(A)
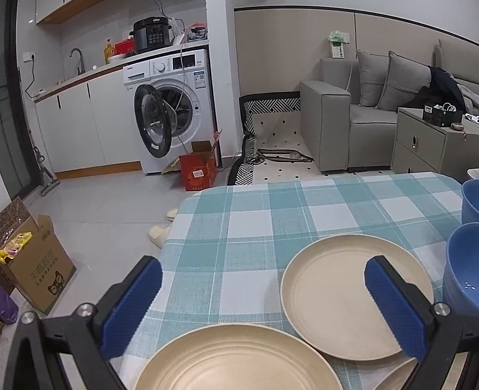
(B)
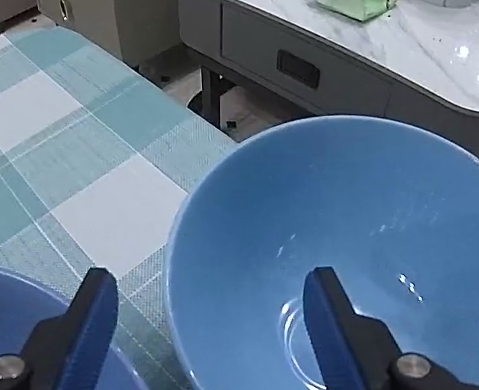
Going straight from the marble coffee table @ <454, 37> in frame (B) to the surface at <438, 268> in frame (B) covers 0.52 meters.
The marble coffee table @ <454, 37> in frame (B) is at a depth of 0.61 meters.
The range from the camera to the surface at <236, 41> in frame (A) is 1.70 meters.
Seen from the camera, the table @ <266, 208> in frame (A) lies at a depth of 0.46 meters.
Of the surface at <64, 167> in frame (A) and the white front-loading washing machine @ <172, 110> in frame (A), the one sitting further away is the surface at <64, 167> in frame (A).
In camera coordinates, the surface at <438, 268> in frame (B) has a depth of 0.22 meters.
